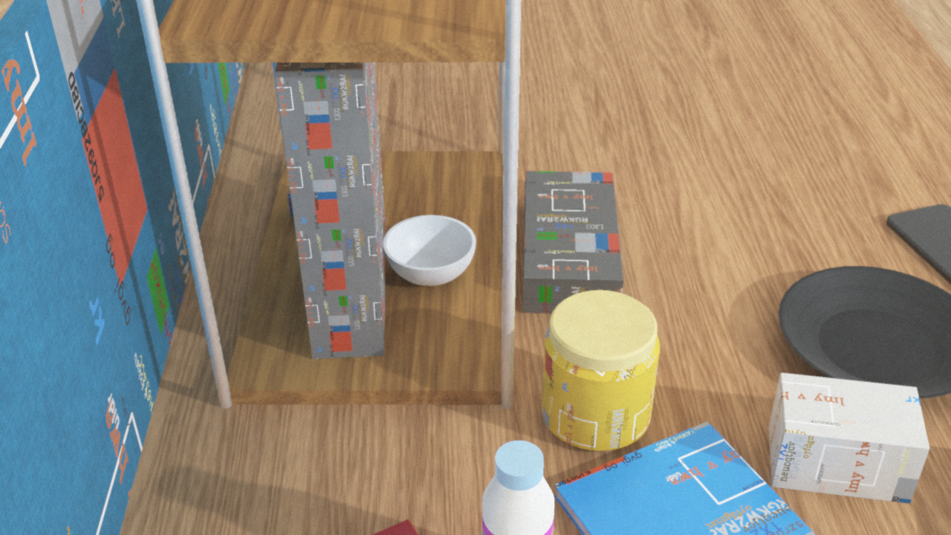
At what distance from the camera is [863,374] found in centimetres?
92.1

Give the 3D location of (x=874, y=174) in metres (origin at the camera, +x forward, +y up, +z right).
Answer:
(1.172, 0.099, 0.425)

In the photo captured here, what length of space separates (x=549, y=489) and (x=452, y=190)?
480mm

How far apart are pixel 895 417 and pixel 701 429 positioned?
0.469 feet

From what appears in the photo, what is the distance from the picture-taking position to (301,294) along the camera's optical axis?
991mm

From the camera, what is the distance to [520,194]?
114.6 cm

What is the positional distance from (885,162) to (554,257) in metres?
0.435

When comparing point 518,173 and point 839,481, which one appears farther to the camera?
point 518,173

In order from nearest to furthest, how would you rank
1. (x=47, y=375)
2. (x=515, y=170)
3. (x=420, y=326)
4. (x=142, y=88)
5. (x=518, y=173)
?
1. (x=47, y=375)
2. (x=515, y=170)
3. (x=142, y=88)
4. (x=420, y=326)
5. (x=518, y=173)

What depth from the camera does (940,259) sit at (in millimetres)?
1039

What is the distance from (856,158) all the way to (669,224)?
25.2cm

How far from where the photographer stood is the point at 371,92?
2.946ft

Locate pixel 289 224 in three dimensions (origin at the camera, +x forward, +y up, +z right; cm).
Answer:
(107.8, 4.2, -18.2)

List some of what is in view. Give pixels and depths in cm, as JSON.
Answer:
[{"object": "bowl", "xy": [429, 249], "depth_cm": 103.2}, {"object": "jar", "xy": [599, 370], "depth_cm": 80.6}]

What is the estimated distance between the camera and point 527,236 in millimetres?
1017

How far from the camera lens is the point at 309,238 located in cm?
84.7

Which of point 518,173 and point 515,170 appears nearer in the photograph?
point 515,170

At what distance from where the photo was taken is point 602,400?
820 millimetres
